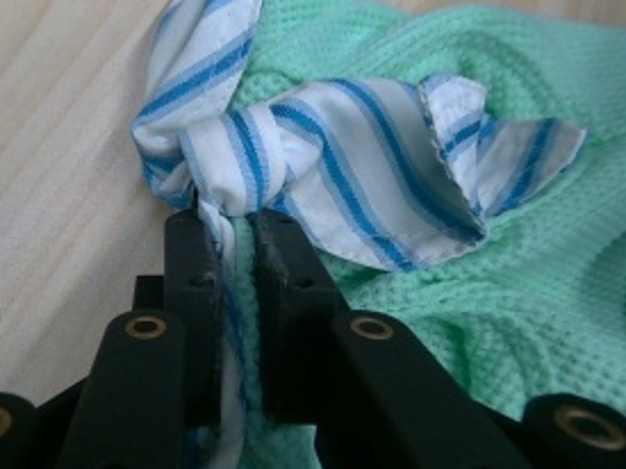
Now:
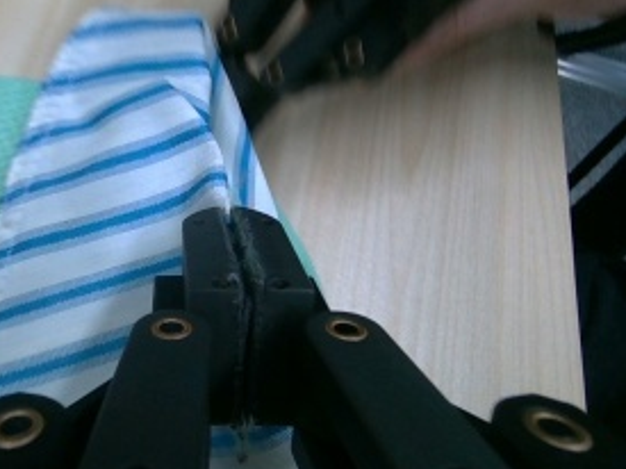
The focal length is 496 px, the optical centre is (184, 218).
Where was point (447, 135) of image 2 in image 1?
out of view
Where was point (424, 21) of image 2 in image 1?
out of view
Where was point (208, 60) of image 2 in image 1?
out of view
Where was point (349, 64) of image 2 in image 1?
out of view
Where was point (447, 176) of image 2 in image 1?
out of view
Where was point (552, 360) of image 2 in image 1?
out of view
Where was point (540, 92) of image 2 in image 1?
out of view
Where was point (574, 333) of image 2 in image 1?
out of view
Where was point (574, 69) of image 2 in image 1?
out of view
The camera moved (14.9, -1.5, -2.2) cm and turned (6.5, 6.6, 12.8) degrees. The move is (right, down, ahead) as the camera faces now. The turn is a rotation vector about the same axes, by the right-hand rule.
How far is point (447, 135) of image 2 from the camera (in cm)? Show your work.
Same point in image 1: out of view, so can't triangulate
Depth by eye ≈ 20.5 cm
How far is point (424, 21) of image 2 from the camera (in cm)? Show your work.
Same point in image 1: out of view, so can't triangulate
Depth by eye ≈ 13.5 cm
